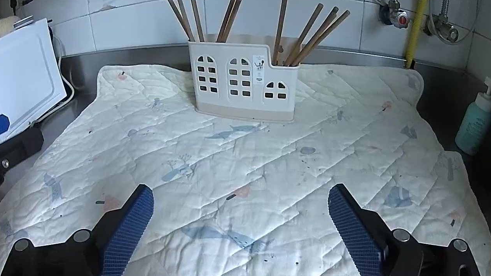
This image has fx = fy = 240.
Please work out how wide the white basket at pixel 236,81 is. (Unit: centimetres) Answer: 18.6cm or so.
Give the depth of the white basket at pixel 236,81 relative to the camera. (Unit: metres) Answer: Roughly 0.406m.
